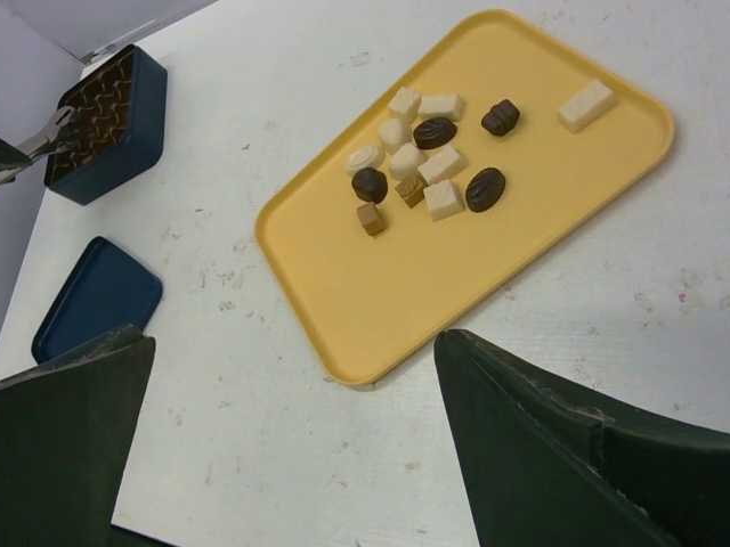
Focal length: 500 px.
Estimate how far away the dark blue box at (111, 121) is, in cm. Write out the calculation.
Real size ≈ 22.3 cm
Edge pixels: (96, 198), (126, 47)
Apparent size = sqrt((126 - 96)^2 + (198 - 47)^2) = 154 px
Distance from the camera = focal length * real size / apparent size = 500 * 22.3 / 154 = 72.4 cm
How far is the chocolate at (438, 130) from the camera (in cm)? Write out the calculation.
Real size ≈ 3.4 cm
Edge pixels: (415, 142), (453, 123)
Apparent size = sqrt((453 - 415)^2 + (142 - 123)^2) = 42 px
Distance from the camera = focal length * real size / apparent size = 500 * 3.4 / 42 = 40.5 cm
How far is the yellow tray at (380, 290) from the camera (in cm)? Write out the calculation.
Real size ≈ 30.8 cm
Edge pixels: (290, 300), (596, 64)
Apparent size = sqrt((596 - 290)^2 + (300 - 64)^2) = 386 px
Distance from the camera = focal length * real size / apparent size = 500 * 30.8 / 386 = 39.9 cm
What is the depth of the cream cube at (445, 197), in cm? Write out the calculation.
Real size ≈ 2.8 cm
Edge pixels: (426, 206), (460, 192)
Apparent size = sqrt((460 - 426)^2 + (206 - 192)^2) = 37 px
Distance from the camera = focal length * real size / apparent size = 500 * 2.8 / 37 = 37.8 cm
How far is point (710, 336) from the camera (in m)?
0.28
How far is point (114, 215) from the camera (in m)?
0.69
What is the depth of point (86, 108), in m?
0.74
